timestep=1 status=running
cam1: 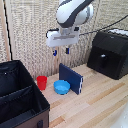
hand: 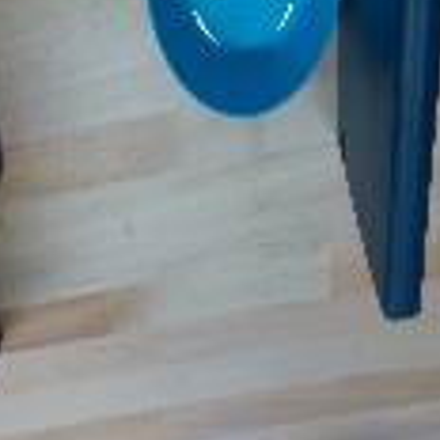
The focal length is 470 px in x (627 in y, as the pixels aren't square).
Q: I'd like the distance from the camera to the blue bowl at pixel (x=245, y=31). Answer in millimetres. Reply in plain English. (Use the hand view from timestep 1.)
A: Around 306mm.
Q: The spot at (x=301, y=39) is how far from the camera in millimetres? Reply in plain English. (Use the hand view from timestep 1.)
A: Maybe 297mm.
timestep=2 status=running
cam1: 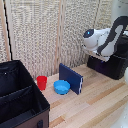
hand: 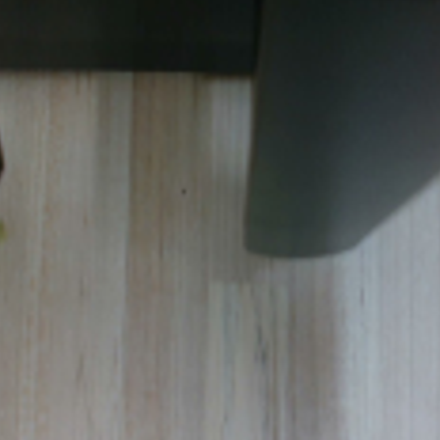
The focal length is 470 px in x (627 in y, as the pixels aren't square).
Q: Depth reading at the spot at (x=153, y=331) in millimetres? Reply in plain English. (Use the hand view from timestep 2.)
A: That's 177mm.
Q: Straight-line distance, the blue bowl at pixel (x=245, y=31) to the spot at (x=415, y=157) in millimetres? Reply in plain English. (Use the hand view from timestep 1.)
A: They're about 143mm apart.
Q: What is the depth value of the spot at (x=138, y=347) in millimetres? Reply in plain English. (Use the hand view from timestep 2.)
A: Maybe 177mm.
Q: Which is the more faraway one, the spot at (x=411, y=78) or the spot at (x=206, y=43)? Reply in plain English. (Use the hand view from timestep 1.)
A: The spot at (x=206, y=43) is more distant.
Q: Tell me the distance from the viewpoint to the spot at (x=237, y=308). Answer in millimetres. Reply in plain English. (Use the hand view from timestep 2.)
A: It's about 176mm away.
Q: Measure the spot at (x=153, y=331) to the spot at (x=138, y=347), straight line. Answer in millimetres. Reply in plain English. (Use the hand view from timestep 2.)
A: 7mm or so.
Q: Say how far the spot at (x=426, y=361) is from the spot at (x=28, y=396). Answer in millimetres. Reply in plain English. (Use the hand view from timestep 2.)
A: Approximately 146mm.
